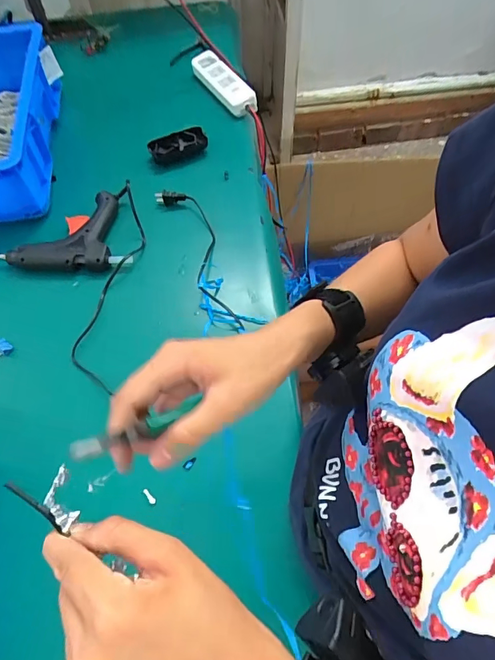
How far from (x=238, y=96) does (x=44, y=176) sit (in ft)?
1.14

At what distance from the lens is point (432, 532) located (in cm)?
21.1

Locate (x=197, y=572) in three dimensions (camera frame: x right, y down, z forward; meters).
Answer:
(-0.024, 0.117, 0.202)

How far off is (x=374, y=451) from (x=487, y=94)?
4.984 ft

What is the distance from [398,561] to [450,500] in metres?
0.05

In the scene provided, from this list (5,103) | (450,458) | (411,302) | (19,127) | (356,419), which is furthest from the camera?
(5,103)

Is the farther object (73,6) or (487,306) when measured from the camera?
(73,6)

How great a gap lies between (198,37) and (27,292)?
1.628 ft

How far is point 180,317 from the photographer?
620mm

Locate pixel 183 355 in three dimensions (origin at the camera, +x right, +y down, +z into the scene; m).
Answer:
(-0.038, 0.015, 0.251)

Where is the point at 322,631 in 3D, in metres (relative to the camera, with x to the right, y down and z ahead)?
(0.042, 0.170, 0.235)

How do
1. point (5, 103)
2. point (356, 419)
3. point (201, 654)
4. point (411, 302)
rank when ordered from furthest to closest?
1. point (5, 103)
2. point (356, 419)
3. point (411, 302)
4. point (201, 654)

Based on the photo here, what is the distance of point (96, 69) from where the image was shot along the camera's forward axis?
82.6 cm

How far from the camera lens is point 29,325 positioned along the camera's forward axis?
0.62 m

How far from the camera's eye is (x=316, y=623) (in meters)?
0.24

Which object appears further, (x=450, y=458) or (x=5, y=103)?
(x=5, y=103)

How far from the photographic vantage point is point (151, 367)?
0.807 feet

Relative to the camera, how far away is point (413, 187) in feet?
3.63

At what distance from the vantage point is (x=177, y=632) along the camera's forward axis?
0.582 feet

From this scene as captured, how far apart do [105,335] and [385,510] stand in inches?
18.19

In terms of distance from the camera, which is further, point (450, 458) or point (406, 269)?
point (406, 269)

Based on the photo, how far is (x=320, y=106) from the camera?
1.16 meters

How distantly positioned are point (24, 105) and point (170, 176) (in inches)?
9.32
